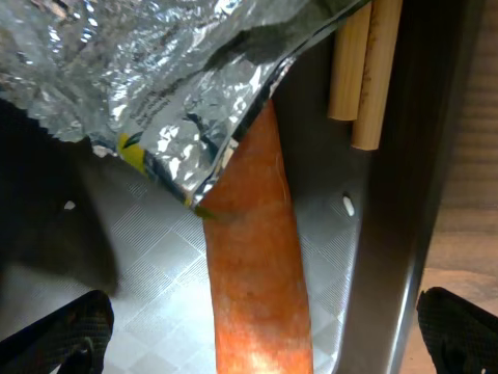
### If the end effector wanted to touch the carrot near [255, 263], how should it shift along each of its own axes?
left 0.1 cm / up 2.3 cm / back 0.9 cm

